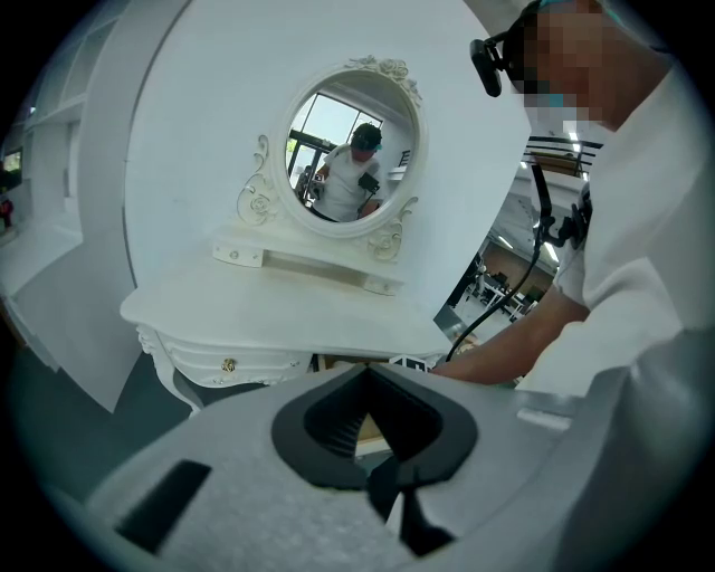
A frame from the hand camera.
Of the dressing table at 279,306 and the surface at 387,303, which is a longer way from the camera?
the surface at 387,303
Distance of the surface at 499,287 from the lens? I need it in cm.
432.7 centimeters
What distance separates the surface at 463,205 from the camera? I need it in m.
0.691 meters
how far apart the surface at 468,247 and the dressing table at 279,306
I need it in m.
0.972 meters
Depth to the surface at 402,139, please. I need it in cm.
49.9 centimeters
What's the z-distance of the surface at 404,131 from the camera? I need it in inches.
19.0 inches
